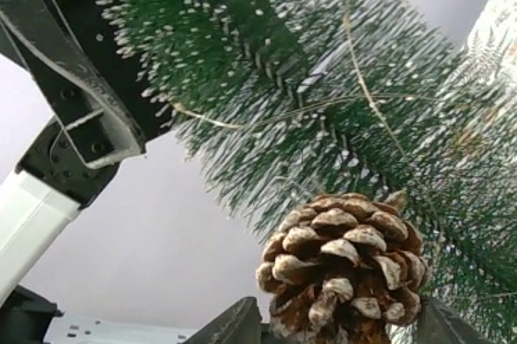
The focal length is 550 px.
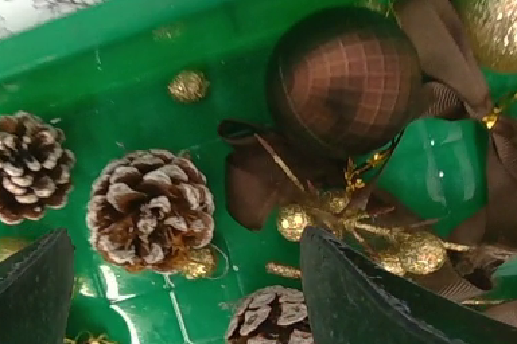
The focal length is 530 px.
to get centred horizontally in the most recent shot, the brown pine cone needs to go right.
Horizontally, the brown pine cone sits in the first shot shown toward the right.
